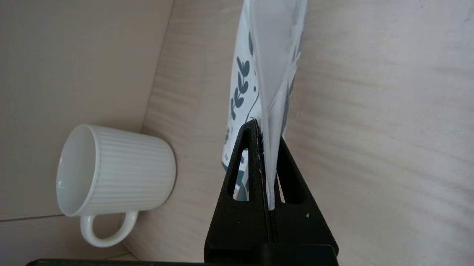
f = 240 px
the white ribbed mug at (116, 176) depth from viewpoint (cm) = 24.1
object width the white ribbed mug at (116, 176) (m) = 0.123
